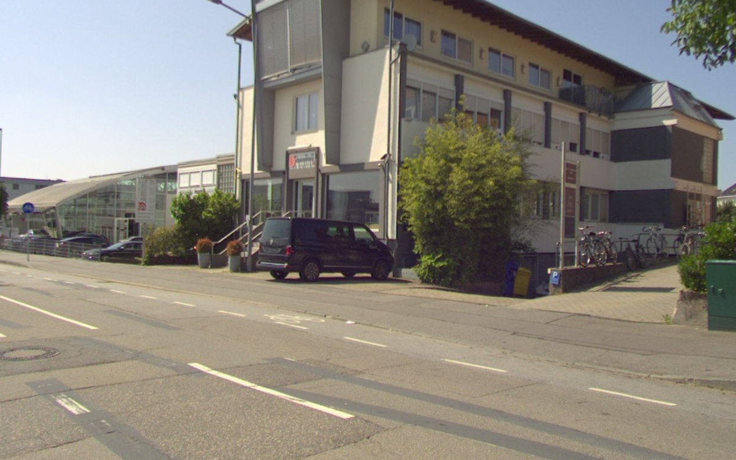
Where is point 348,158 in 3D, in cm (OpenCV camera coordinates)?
(-77, -276, 2365)

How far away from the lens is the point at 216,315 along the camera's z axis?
13234mm

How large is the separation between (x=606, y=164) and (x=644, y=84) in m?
7.05

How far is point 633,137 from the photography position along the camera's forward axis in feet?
108

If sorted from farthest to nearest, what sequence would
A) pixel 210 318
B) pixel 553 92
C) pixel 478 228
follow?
pixel 553 92 → pixel 478 228 → pixel 210 318

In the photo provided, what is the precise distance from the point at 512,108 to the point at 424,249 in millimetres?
10043

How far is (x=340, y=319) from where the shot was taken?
41.5 ft

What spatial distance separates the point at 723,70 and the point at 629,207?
25.7 m

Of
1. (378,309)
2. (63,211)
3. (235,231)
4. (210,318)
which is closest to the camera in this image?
(210,318)

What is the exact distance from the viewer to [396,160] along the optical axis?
21736mm

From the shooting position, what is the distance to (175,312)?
13.8 m

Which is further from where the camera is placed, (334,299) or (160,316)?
(334,299)

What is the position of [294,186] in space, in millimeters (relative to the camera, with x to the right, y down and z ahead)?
(-3219, -1842, 26109)

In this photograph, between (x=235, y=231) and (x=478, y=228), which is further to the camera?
(x=235, y=231)

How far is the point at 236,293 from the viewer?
17913 mm

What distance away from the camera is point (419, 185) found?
20508mm

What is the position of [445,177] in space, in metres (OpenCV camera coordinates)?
(2.56, -1.71, 20.13)

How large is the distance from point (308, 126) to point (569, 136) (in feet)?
45.0

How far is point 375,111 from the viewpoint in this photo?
22.6m

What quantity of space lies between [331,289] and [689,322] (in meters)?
11.0

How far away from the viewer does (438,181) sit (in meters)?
20.4

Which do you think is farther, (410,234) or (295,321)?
(410,234)

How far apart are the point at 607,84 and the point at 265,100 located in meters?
21.7
